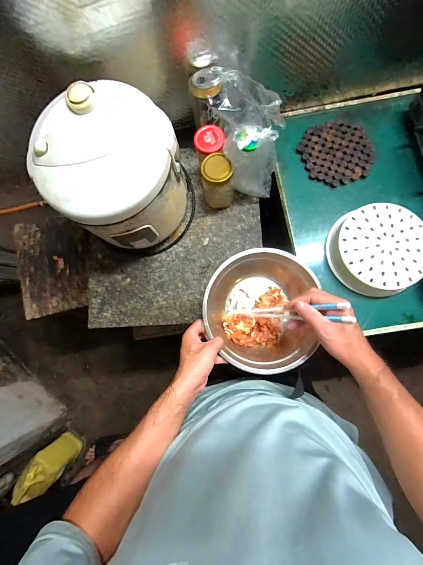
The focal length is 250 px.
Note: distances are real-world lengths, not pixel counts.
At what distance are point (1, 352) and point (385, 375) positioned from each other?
1727 millimetres

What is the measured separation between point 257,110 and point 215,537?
2.032ft

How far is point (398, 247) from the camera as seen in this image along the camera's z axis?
1.716ft

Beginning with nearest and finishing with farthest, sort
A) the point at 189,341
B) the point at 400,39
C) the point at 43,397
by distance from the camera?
the point at 189,341 < the point at 400,39 < the point at 43,397

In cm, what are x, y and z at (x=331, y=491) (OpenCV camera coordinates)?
(11.3, 19.7, 23.2)

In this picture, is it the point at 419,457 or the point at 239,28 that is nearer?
the point at 419,457

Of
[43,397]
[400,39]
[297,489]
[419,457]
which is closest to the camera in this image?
[297,489]

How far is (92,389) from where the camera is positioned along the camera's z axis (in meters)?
1.411

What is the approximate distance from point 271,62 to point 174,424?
2.391 feet

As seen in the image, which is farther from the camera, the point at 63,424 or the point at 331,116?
the point at 63,424

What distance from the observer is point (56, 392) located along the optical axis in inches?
53.11

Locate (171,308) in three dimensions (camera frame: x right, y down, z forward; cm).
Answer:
(-9.8, 6.4, 60.8)

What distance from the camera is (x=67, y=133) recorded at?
41.4 cm

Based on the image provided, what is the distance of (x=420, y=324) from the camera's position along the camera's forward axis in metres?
0.544

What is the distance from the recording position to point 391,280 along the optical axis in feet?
1.684

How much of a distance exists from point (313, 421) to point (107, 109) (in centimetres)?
60.3

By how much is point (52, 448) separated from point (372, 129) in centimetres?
168.4

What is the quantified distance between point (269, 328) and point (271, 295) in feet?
0.226

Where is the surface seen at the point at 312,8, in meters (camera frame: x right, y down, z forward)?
(0.184, -0.501, 0.451)

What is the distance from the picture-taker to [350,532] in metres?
0.187

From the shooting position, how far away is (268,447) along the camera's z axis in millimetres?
277

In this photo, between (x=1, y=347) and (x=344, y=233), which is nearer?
(x=344, y=233)

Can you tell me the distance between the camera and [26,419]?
1114 millimetres
